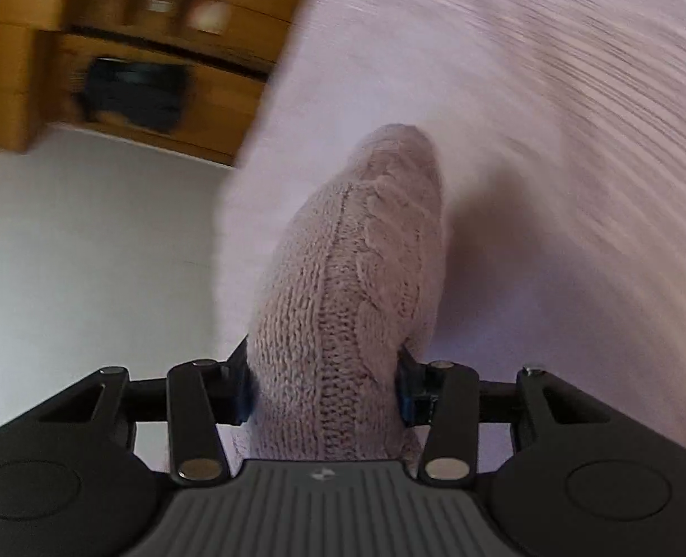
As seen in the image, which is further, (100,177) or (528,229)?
(100,177)

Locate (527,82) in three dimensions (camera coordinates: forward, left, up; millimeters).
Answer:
(240, -126, 131)

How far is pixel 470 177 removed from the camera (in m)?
0.289

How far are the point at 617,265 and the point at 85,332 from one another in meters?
2.561

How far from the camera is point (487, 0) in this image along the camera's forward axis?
27.8 centimetres

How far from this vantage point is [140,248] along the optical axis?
261.0 cm

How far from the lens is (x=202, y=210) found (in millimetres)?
3061

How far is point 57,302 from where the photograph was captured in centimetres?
213.0

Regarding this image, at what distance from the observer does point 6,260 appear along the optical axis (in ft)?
6.942

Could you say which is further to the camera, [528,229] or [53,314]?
[53,314]

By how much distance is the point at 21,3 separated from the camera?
172.8cm

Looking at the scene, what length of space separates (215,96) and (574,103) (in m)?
3.030

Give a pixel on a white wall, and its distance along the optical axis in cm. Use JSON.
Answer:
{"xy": [46, 260], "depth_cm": 225.5}

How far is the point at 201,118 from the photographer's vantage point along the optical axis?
2878 millimetres

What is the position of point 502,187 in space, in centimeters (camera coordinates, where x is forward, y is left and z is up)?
(25.7, -10.5, 5.9)

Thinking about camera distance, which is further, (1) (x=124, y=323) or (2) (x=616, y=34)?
(1) (x=124, y=323)

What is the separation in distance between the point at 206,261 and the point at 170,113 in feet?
3.770

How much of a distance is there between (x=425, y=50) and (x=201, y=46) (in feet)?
8.374
